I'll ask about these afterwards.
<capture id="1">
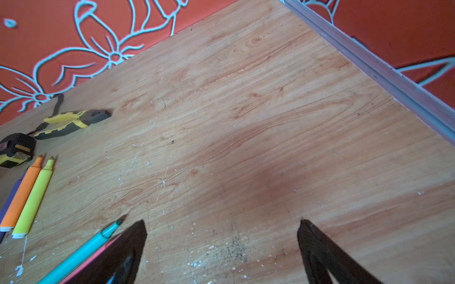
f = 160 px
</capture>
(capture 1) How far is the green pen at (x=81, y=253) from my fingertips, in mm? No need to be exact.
About 221 millimeters from the green pen at (x=81, y=253).

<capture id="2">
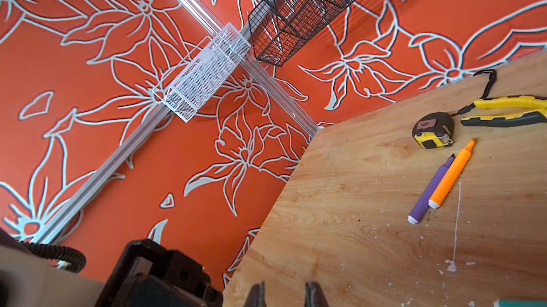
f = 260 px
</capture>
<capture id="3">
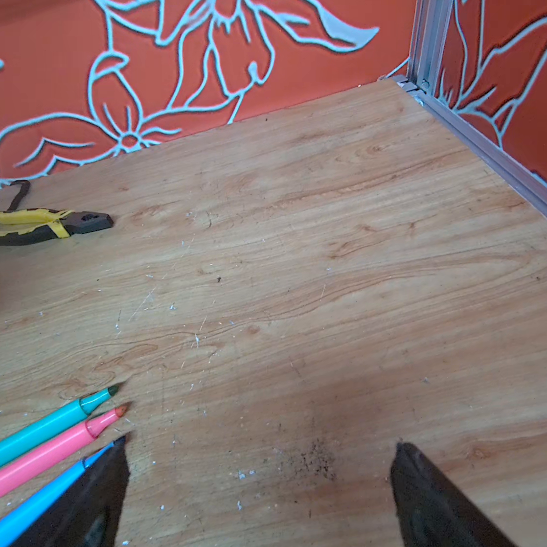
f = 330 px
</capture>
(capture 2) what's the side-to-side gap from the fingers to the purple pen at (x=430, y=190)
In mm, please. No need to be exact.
Close to 225 millimeters right.

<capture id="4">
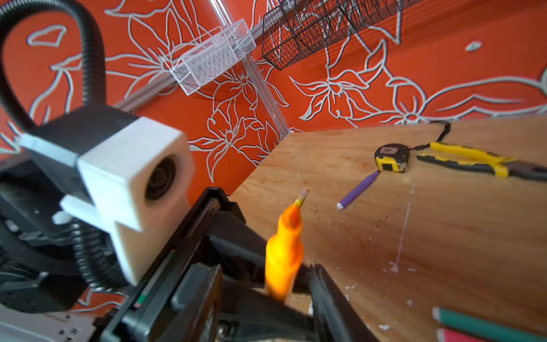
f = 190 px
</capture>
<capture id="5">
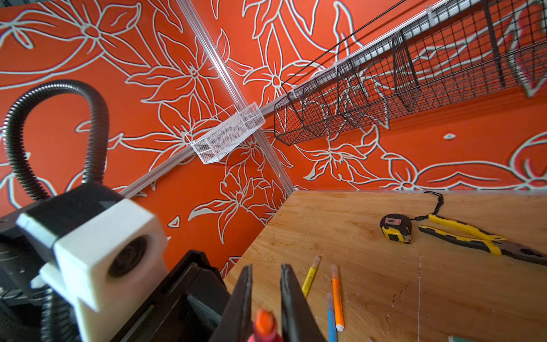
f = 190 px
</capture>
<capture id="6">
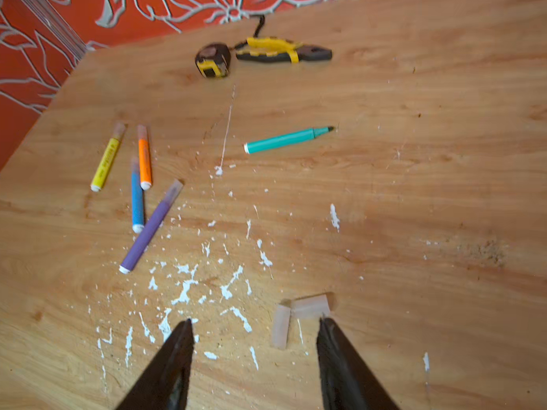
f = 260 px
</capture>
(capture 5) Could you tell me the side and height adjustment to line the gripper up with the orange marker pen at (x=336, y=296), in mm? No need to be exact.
Correction is 158 millimeters right and 345 millimeters down.

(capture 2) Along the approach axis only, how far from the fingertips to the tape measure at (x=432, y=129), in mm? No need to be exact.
352 millimeters in the pointing direction.

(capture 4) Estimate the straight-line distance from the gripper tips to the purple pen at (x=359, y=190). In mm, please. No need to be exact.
The purple pen at (x=359, y=190) is 384 millimeters away.

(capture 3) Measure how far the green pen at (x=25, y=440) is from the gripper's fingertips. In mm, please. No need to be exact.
Estimated at 221 millimeters.

